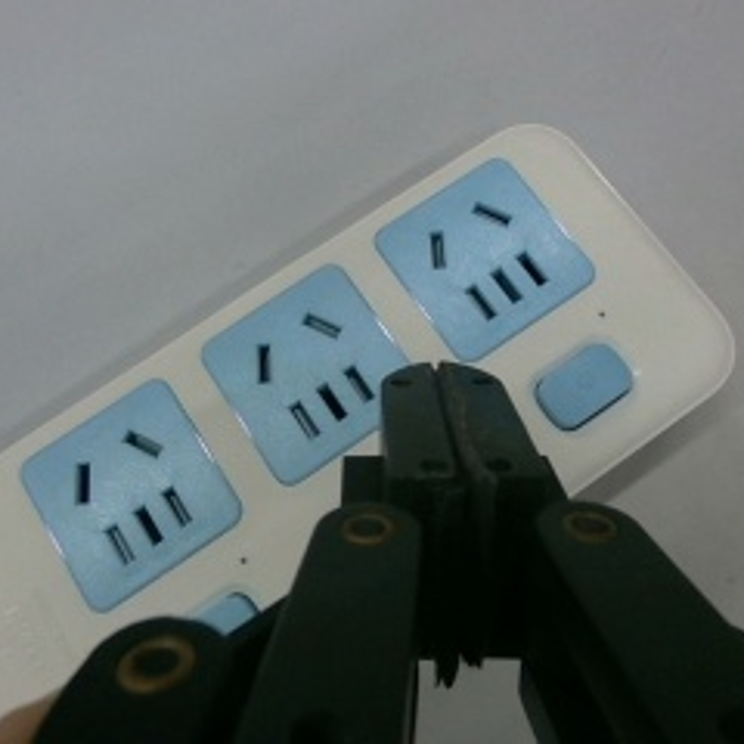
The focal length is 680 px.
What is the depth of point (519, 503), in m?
0.078
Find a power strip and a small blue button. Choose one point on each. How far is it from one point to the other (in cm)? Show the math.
Power strip: pixel (137, 519), depth ≈ 12.9 cm
Small blue button: pixel (584, 385), depth ≈ 13.0 cm
Gap across the image ≈ 9.0 cm
Depth gap = 13.0 − 12.9 = 0.1 cm
Straight-line distance = √(gap across the image² + depth gap²) = √(9.0² + 0.1²) = 9.0 cm
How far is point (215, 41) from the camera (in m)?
0.189
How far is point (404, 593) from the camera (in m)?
0.061
